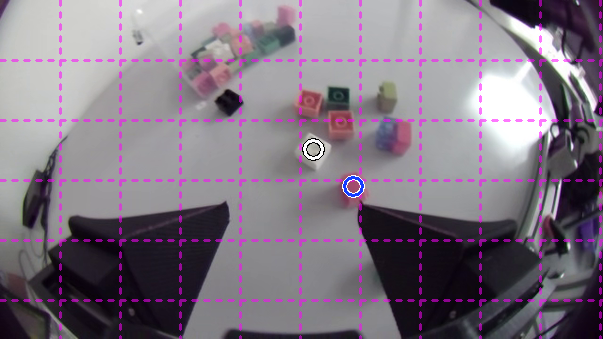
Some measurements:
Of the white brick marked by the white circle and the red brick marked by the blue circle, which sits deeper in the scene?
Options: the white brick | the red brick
the white brick
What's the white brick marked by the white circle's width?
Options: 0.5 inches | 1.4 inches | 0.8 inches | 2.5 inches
1.4 inches
